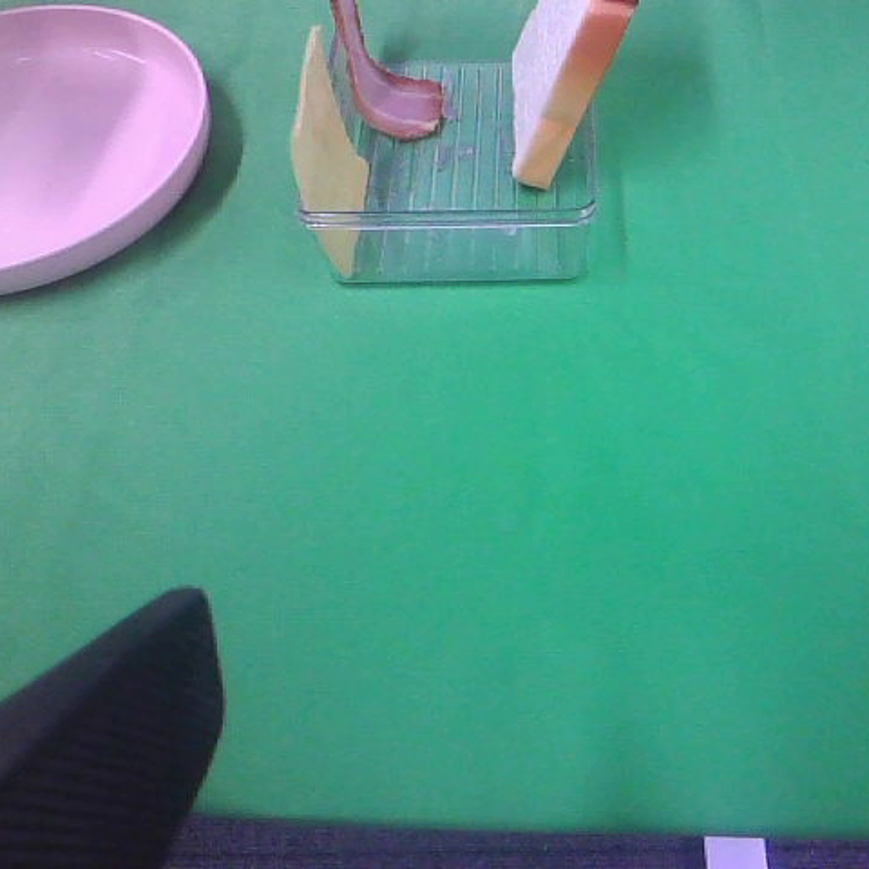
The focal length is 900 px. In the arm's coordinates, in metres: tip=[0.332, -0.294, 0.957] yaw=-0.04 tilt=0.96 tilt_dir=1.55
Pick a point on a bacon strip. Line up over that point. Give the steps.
Bacon strip: pixel (399, 107)
Where the gripper would land: (542, 865)
Gap right in the image ≈ -0.078 m
Gap up in the image ≈ 0.373 m
Image right, in the arm's axes = (cos(yaw), sin(yaw)) = (cos(-0.04), sin(-0.04)) = (0.999, -0.040)
Image up, in the arm's axes = (-sin(yaw), cos(yaw)) = (0.040, 0.999)
Move = gap right × image right + gap up × image up = -0.078 × (0.999, -0.040) + 0.373 × (0.040, 0.999) = (-0.063, 0.376) m
New position = tip + move = (0.332, -0.294) + (-0.063, 0.376) = (0.269, 0.082) m
Length of the move = √((-0.063)² + 0.376²) = 0.381 m
Already lined up (within 0.02 m)? 0.381 ≥ 0.02, so no
